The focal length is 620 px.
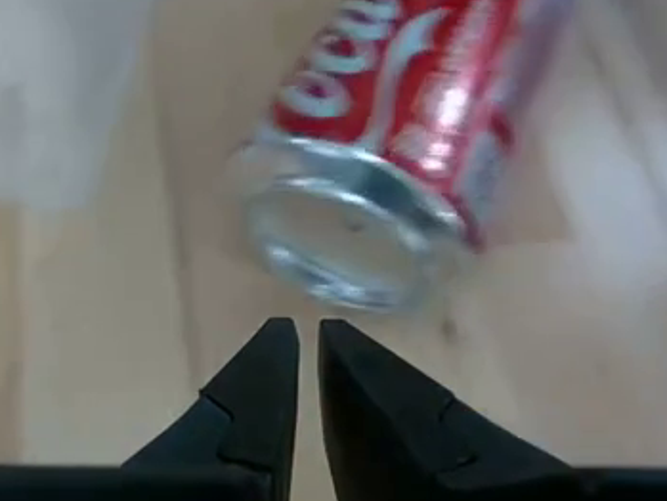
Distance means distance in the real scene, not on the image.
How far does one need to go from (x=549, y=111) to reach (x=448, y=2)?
8.2 centimetres

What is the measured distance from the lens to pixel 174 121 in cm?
19.5

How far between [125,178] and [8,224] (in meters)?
0.04

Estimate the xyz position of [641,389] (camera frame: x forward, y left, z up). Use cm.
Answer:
(20.1, -9.2, -4.2)

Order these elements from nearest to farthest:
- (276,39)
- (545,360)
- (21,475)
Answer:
1. (21,475)
2. (545,360)
3. (276,39)

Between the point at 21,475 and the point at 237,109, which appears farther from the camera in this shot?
the point at 237,109

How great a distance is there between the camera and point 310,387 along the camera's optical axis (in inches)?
6.80

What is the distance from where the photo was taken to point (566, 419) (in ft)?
0.62

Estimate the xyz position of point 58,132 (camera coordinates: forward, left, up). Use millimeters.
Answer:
(182, 86, 37)

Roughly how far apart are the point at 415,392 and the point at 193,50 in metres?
0.17

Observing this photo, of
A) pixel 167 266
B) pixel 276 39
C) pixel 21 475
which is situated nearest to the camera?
pixel 21 475

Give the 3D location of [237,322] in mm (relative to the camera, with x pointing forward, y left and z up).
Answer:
(174, 28, -20)

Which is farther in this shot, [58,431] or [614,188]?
[614,188]

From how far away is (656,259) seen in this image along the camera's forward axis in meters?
0.22

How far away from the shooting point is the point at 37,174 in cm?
17.4

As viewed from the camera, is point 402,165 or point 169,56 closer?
point 402,165

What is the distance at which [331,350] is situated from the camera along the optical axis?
3.56 inches

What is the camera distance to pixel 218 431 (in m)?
0.06

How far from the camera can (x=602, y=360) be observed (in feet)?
0.66

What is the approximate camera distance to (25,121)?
18.1cm

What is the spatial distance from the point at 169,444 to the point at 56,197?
13.5cm

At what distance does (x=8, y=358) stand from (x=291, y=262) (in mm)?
82
